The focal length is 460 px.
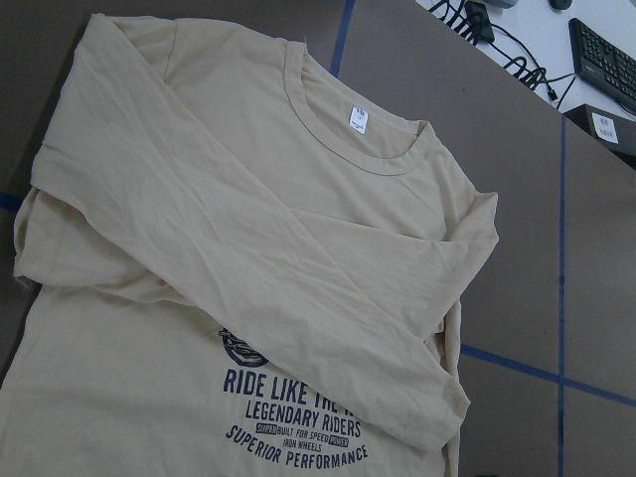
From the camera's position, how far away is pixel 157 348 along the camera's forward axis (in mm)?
327

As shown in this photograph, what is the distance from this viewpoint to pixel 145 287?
0.329m

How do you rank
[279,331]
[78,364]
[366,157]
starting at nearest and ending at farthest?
[78,364] < [279,331] < [366,157]

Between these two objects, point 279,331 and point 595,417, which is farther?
point 595,417

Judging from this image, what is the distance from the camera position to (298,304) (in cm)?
38.9

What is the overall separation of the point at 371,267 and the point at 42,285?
272mm

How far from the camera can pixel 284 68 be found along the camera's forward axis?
0.441m

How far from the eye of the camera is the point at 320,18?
0.481m

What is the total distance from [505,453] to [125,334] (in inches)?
16.33

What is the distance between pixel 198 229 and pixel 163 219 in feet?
0.088

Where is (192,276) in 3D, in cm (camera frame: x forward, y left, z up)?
(34.1, 9.3, -2.6)

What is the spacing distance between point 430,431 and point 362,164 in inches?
10.50

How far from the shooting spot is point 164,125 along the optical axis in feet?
1.199

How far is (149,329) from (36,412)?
0.269 feet

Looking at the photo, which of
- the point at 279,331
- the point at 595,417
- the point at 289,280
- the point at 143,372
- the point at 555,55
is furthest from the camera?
the point at 555,55

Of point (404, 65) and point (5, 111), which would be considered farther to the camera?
point (404, 65)

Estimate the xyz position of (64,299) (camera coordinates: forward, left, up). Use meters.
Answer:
(0.302, 0.166, -0.038)

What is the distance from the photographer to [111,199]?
0.332 metres

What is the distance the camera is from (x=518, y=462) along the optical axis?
506mm

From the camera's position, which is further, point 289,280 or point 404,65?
point 404,65

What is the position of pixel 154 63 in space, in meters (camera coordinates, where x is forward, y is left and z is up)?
(0.373, 0.132, 0.144)

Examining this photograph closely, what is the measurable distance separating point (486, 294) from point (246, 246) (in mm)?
302

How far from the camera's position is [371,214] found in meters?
0.462
